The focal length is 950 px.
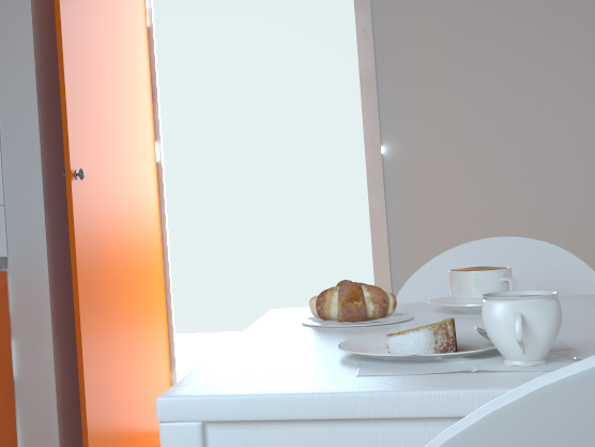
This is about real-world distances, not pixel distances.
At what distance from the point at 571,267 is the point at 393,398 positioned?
39.0 inches

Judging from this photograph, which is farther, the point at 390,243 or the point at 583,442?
the point at 390,243

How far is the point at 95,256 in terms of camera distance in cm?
328

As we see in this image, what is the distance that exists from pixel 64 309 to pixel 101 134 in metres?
0.65

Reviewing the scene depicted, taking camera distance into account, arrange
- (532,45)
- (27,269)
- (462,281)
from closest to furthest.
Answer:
(462,281) → (27,269) → (532,45)

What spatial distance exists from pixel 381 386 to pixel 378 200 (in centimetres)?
302

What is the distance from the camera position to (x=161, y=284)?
12.9 ft

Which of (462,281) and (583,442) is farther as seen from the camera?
(462,281)

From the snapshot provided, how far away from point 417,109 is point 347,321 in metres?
2.59

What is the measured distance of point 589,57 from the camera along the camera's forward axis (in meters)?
3.84

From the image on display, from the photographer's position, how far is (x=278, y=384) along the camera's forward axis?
0.95 meters

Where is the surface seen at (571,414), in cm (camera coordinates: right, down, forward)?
(13, 9, 49)

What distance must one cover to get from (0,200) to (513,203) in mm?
1994

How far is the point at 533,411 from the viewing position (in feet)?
1.60

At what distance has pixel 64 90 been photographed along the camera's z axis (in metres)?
3.11

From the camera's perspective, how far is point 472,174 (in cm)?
390

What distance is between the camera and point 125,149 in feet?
11.9

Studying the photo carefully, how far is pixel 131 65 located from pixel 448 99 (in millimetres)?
1281

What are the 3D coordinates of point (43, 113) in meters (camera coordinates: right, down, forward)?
(-0.87, -0.38, 3.19)

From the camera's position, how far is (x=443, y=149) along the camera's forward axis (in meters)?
3.91

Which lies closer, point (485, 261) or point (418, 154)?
point (485, 261)

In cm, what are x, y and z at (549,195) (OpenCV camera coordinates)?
(97, -11, 387)

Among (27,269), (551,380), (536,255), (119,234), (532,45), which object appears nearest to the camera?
(551,380)
